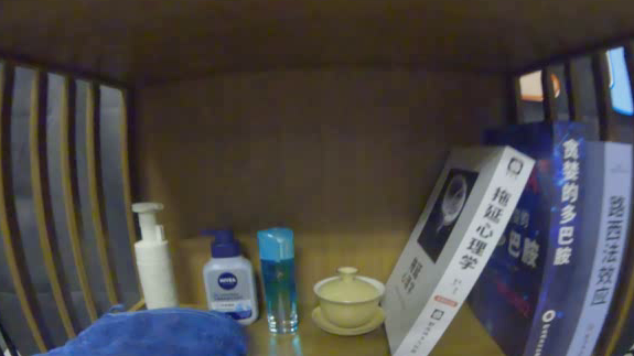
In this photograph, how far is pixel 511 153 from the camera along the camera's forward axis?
285 millimetres

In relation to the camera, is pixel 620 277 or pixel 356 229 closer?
pixel 620 277

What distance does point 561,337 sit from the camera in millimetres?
245

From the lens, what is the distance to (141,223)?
0.403 metres

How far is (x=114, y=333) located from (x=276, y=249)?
20.1cm

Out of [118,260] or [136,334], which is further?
[118,260]

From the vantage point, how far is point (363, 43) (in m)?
0.365

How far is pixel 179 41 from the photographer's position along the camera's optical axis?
1.036 ft

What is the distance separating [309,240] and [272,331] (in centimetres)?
14.7

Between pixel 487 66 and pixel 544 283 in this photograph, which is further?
pixel 487 66

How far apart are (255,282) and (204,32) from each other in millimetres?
356

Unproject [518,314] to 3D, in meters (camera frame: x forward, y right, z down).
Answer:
(0.287, 0.197, 0.144)

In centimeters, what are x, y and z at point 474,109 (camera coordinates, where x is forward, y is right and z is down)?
(46.2, 21.5, -11.6)

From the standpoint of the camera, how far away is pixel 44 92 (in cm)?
27.6

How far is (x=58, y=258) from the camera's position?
28.8cm

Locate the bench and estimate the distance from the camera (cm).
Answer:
(321, 354), 33.6 cm

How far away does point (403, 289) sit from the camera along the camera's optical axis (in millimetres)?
382

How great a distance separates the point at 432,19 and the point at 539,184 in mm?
192
